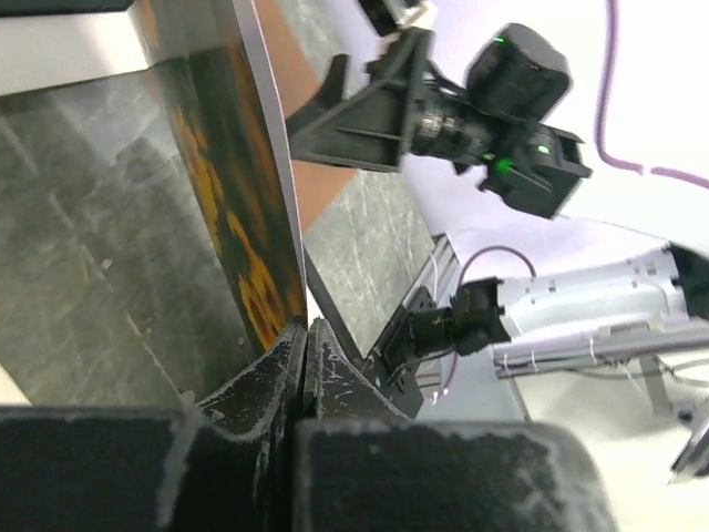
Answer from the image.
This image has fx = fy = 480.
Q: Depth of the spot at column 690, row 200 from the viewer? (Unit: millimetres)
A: 448mm
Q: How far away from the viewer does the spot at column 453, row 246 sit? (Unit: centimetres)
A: 96cm
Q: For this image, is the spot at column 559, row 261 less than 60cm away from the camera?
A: no
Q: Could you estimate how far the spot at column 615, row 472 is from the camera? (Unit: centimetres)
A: 106cm
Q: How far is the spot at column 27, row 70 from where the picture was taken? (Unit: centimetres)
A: 33cm
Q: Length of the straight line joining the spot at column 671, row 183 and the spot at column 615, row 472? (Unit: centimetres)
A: 85cm
